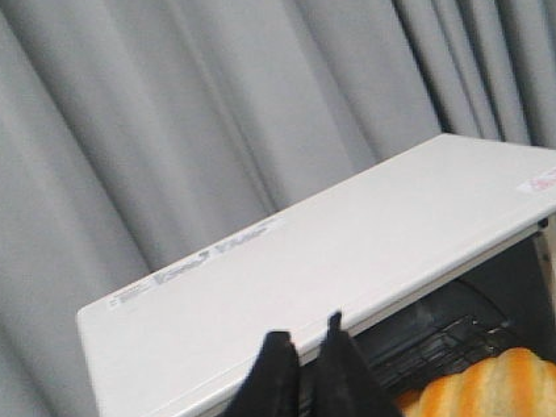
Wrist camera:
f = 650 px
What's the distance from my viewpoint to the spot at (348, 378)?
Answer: 9.3 centimetres
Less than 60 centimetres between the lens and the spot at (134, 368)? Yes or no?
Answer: yes
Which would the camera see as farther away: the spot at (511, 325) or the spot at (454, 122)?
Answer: the spot at (454, 122)
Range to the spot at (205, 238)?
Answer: 65.9 centimetres
